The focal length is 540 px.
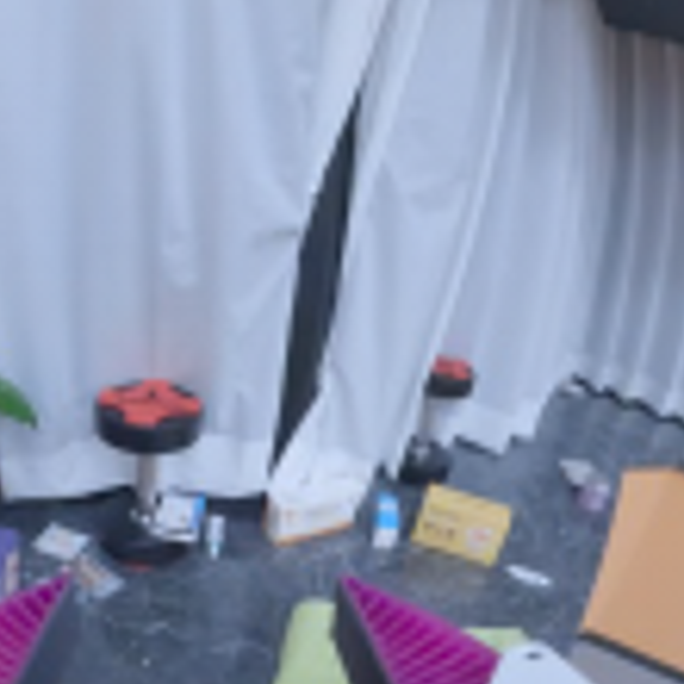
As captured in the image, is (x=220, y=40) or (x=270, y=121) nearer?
(x=220, y=40)

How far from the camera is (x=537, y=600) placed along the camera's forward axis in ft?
2.808

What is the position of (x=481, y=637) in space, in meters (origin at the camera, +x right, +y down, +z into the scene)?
(0.245, 0.447, 0.744)

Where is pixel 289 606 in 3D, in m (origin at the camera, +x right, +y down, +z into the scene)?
(-0.065, 0.401, 0.762)

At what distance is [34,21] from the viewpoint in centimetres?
45.8

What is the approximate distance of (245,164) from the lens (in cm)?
65.1

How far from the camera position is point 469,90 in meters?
0.802

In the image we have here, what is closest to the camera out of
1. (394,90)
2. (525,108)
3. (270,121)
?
(270,121)

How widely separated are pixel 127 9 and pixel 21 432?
62.6cm

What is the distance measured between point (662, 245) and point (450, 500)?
5.008ft

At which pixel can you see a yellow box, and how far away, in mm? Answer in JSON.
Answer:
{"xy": [463, 525], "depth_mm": 942}

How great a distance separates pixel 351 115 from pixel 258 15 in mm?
252

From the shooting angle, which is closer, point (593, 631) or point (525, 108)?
point (525, 108)

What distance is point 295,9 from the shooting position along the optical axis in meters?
0.605

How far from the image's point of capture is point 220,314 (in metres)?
0.744

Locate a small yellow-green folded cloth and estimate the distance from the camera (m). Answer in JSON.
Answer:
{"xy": [314, 656], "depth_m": 0.641}

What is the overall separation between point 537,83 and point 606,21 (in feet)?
3.593

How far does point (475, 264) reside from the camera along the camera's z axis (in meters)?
1.162

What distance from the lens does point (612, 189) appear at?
1.928 meters
